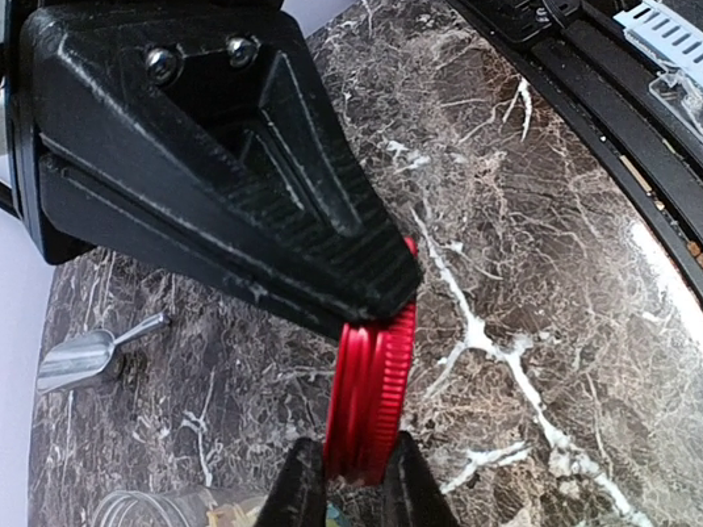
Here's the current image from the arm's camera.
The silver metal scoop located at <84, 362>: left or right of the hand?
left
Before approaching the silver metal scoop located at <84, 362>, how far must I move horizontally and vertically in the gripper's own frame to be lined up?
25.5 cm left and 19.5 cm down
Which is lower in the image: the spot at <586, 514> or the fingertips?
the spot at <586, 514>
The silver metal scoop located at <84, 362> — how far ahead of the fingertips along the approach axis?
21.7 cm
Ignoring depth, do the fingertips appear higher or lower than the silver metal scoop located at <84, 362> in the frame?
lower
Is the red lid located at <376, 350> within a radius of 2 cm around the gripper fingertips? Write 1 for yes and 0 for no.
0
